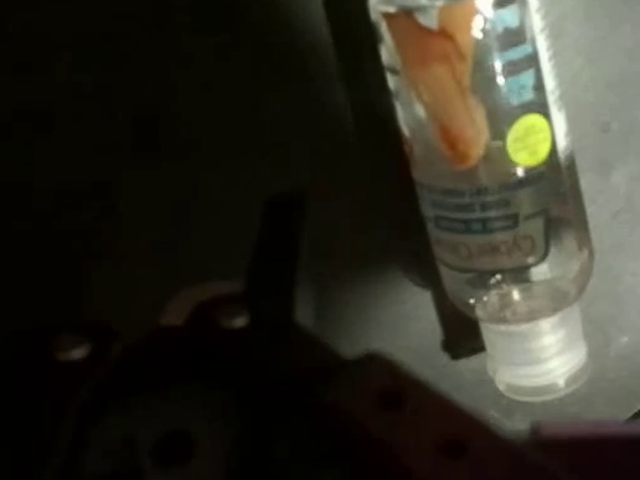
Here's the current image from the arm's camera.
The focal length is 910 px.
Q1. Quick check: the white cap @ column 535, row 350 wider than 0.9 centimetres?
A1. yes

